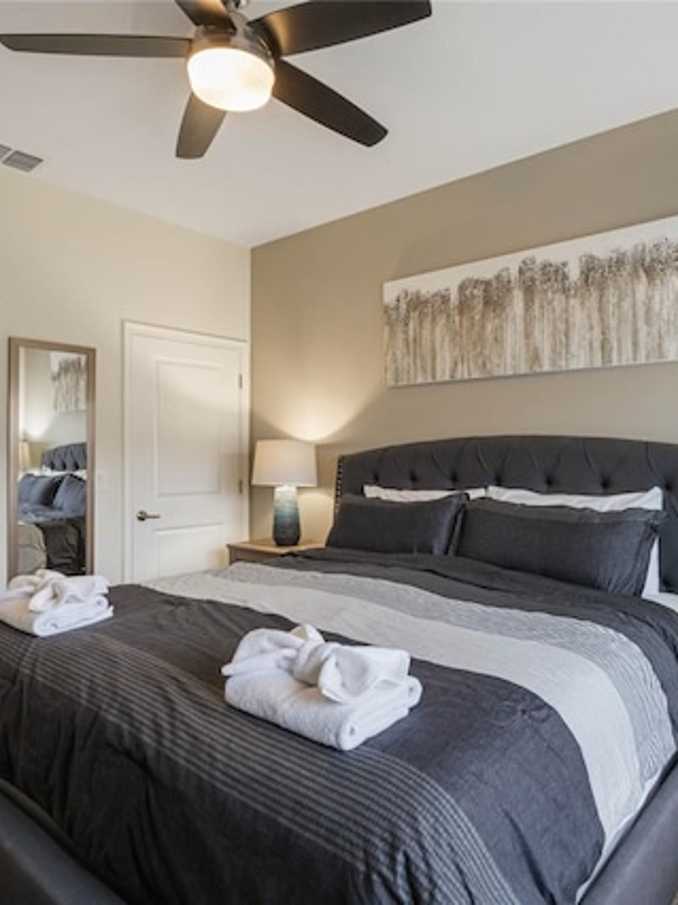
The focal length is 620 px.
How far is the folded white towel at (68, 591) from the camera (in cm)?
191.2
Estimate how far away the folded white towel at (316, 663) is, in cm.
126.0
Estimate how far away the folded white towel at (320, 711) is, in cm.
118.3
